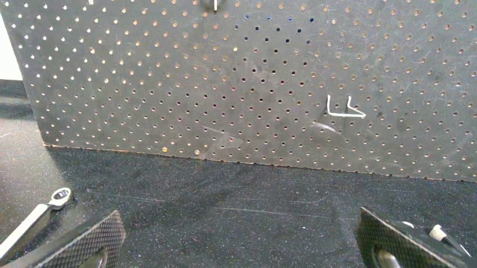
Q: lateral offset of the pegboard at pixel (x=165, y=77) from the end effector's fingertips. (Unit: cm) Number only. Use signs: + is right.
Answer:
-11.1
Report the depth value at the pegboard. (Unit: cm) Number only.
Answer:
33.3
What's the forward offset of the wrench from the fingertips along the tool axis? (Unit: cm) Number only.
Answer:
15.7
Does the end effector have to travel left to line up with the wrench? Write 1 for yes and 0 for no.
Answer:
1
